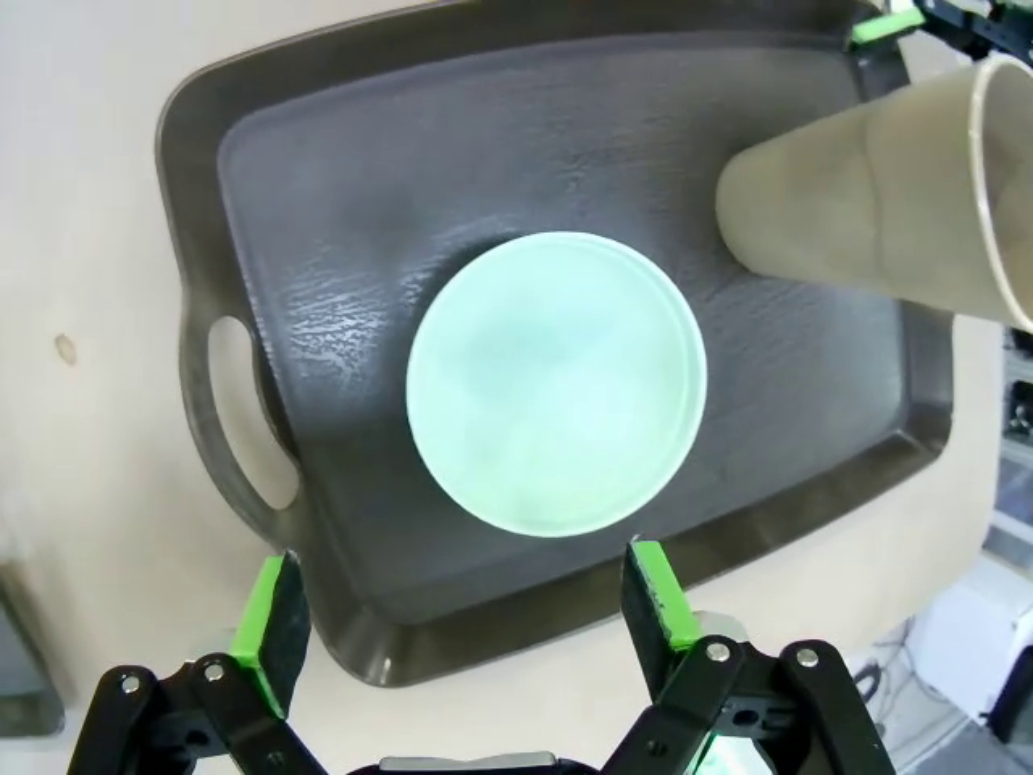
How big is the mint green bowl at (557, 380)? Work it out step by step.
Physical span ≈ 11.3 cm
Edge pixels: (556, 233), (556, 538)
Span in the image = 538 − 233 = 305 px
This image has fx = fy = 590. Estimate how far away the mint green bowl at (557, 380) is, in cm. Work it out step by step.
Depth = focal length × physical span ÷ span in the image = 590 × 11.3 ÷ 305 = 21.9 cm
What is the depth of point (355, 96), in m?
0.22
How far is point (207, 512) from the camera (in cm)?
25.0
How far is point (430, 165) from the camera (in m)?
0.23
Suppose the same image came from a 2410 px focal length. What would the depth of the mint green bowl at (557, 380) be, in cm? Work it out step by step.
Depth = focal length × physical span ÷ span in the image = 2410 × 11.3 ÷ 305 = 89.3 cm
